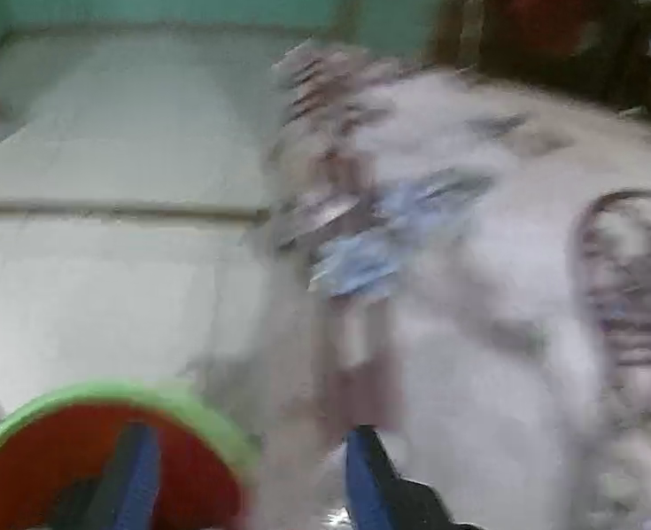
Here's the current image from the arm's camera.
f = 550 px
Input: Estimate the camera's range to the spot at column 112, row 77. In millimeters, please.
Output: 2021
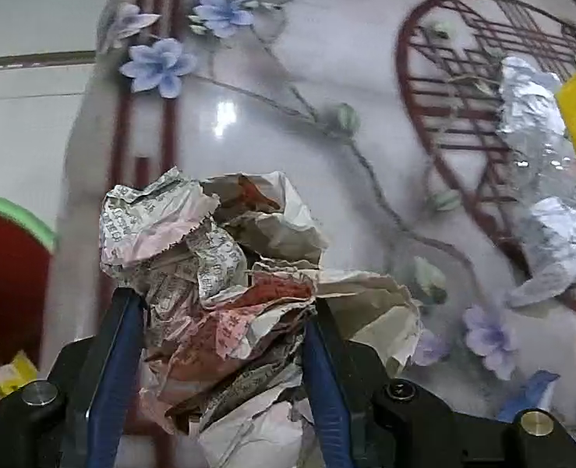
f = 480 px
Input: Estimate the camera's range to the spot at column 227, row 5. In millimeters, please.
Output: 395
